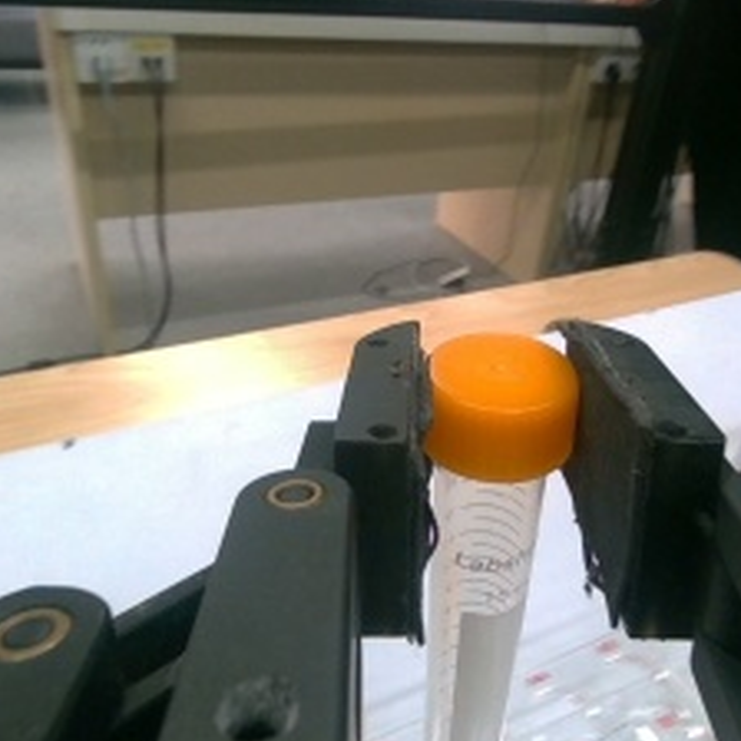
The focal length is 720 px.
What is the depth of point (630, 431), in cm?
8.0
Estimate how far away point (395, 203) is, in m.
2.600
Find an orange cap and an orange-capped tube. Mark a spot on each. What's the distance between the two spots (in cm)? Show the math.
Orange cap: at (501, 435), depth ≈ 9.4 cm
Orange-capped tube: at (504, 388), depth ≈ 9.9 cm
Offset in the image plane ≈ 0.6 cm
Depth offset = 9.9 - 9.4 = 0.5 cm
Distance = √(offset in the image plane² + depth offset²) = √(0.6² + 0.5²) = 0.8 cm
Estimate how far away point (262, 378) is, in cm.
44.9
